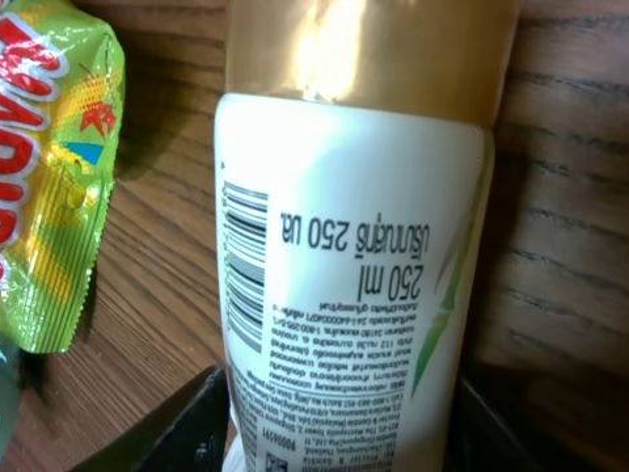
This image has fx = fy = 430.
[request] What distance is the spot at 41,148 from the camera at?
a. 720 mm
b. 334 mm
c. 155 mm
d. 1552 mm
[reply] c
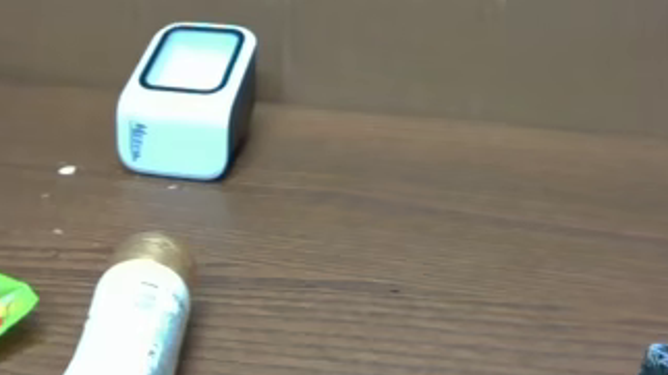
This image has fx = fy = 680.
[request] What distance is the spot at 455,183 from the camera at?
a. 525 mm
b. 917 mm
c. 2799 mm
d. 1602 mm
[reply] a
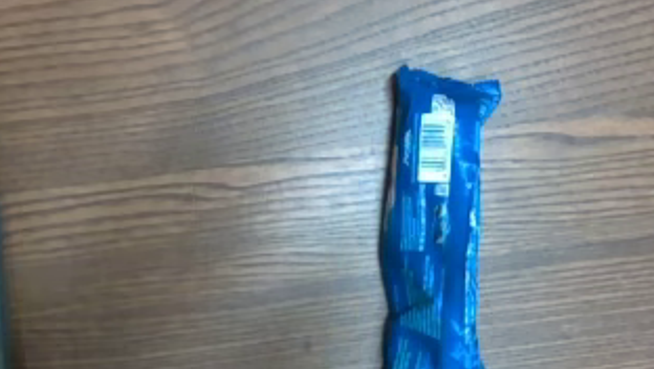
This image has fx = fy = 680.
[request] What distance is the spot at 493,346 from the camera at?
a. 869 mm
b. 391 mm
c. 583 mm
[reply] b
